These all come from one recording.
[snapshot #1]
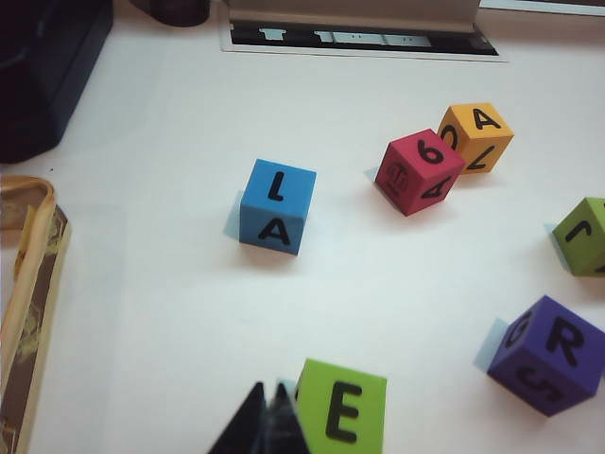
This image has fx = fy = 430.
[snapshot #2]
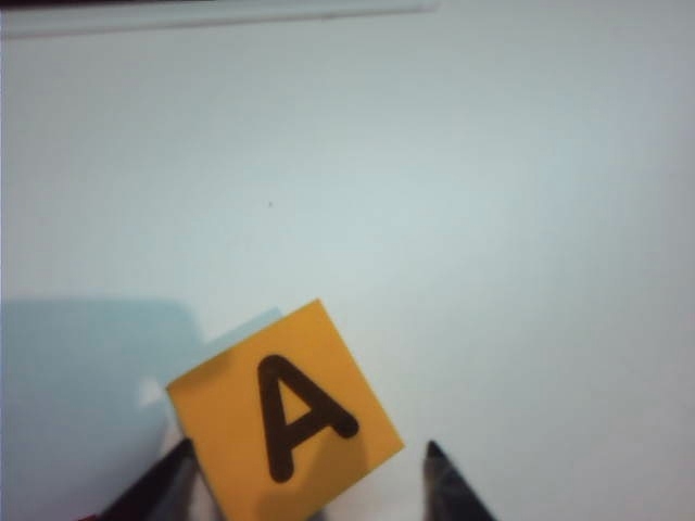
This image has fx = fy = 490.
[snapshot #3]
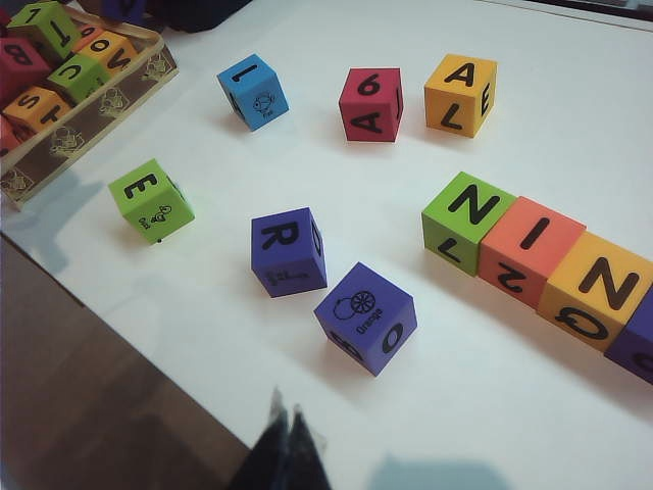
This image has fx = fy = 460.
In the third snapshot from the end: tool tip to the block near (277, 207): 23.3 cm
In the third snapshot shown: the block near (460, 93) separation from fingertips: 39.4 cm
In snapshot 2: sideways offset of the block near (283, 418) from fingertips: left: 1.0 cm
